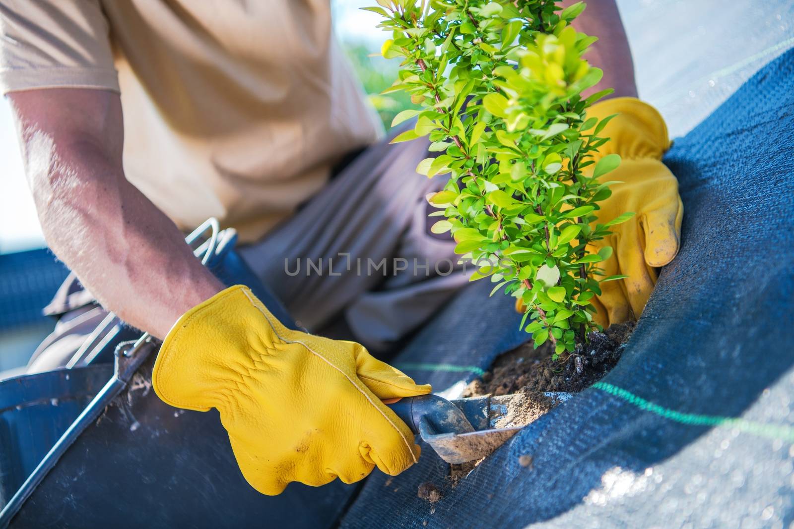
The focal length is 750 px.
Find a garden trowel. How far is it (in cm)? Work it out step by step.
Location: (462, 423)
Endpoints: (405, 423), (568, 396)
Span in the image = √((568 - 405)² + (423 - 396)²) = 165 px
Physical span ≈ 11.0 cm
Distance = focal length · physical span / span in the image = 750 · 11.0 / 165 = 50.0 cm
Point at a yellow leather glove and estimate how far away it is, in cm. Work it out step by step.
Location: (285, 394)
Endpoints: (166, 337), (416, 458)
Span in the image = √((416 - 166)² + (458 - 337)²) = 278 px
Physical span ≈ 19.6 cm
Distance = focal length · physical span / span in the image = 750 · 19.6 / 278 = 52.9 cm
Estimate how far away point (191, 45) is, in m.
0.754
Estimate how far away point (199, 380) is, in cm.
52.8
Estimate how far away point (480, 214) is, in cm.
49.7
